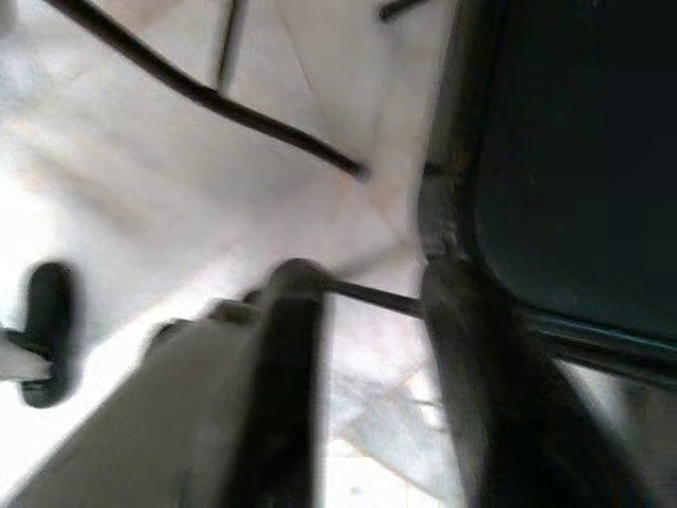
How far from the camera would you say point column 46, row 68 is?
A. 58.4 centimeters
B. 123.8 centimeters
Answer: A.
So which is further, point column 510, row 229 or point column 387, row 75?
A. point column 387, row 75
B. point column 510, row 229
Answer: A.
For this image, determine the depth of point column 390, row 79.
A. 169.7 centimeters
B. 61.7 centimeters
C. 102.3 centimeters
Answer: B.
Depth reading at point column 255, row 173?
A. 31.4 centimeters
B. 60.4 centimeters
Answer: B.
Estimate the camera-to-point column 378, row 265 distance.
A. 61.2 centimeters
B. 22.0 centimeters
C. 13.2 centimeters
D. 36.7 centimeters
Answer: A.
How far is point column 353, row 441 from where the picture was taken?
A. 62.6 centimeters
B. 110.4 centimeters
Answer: A.
